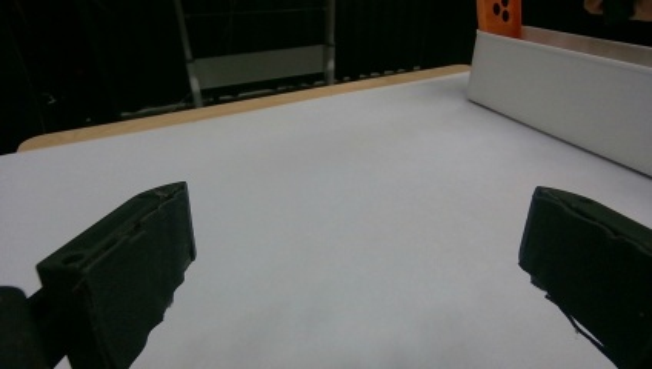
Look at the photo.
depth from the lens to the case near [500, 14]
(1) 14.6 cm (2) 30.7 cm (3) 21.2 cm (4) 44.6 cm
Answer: (4)
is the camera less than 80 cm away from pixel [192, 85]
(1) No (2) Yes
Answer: (1)
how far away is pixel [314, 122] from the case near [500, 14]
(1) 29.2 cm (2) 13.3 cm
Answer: (1)
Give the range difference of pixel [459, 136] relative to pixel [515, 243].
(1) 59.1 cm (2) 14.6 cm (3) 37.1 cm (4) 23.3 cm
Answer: (2)
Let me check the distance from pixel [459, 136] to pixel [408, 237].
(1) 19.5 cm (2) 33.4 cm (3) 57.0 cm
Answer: (1)
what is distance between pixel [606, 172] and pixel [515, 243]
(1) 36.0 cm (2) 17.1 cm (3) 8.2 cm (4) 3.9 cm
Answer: (2)
